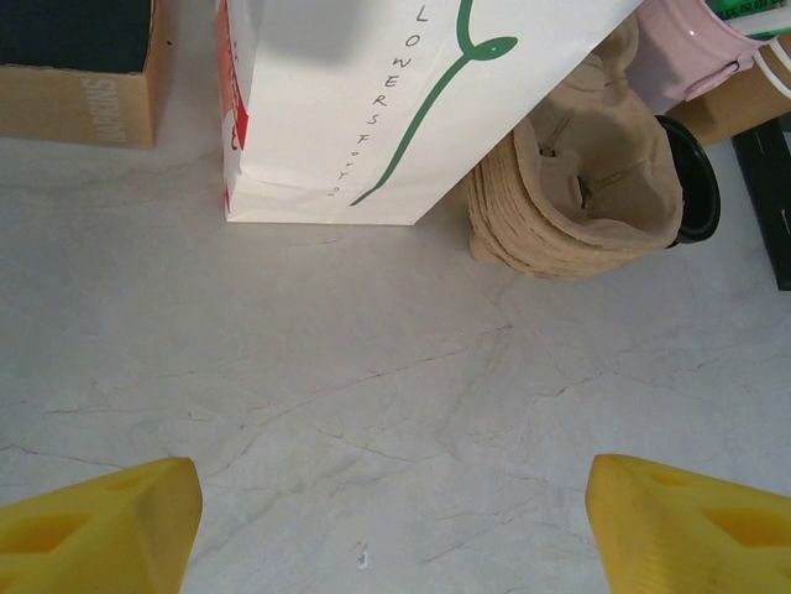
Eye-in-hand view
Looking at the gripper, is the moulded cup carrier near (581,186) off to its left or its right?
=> Right.
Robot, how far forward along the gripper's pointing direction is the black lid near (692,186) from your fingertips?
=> 285 millimetres.
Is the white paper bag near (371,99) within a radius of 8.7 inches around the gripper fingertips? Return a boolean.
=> True
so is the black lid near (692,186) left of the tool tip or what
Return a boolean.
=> False
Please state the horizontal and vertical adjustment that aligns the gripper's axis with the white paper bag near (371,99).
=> 7 millimetres to the left; 60 millimetres up.
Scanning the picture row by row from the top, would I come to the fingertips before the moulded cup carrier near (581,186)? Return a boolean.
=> False.
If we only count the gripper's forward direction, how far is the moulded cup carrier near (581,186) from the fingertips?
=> 230 millimetres.
